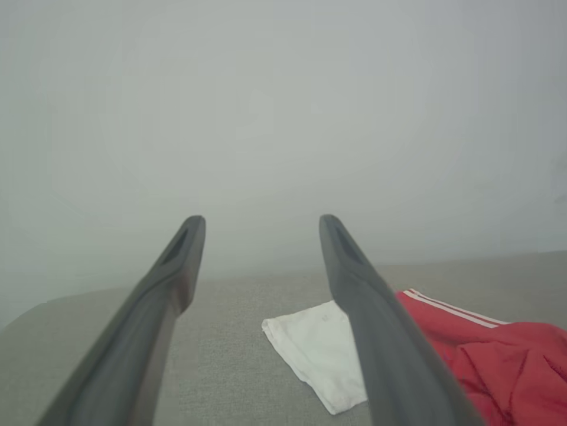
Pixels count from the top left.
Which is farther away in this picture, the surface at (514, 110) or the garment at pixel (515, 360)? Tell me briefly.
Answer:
The surface at (514, 110), I'd say.
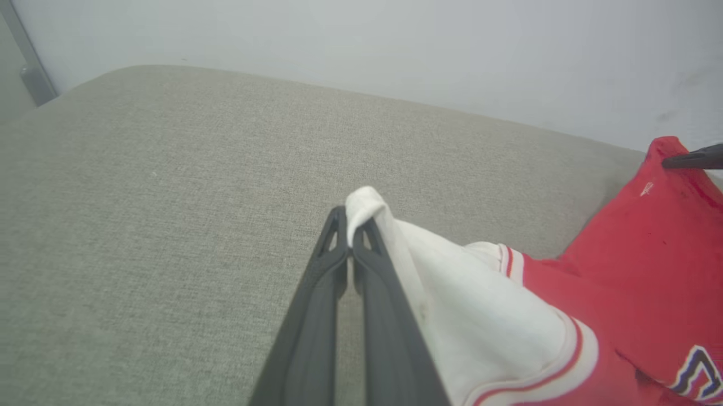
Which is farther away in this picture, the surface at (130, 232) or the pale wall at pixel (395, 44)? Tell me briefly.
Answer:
The pale wall at pixel (395, 44), I'd say.
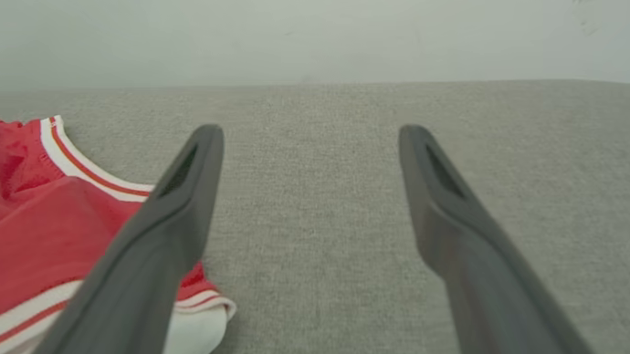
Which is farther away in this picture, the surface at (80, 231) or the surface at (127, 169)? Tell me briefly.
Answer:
The surface at (127, 169), I'd say.
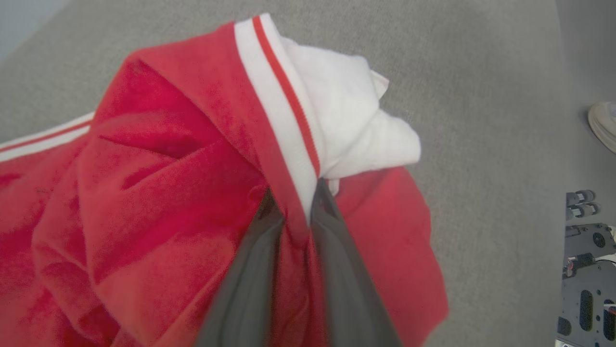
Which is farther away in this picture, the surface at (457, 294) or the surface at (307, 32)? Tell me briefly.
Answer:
The surface at (307, 32), I'd say.
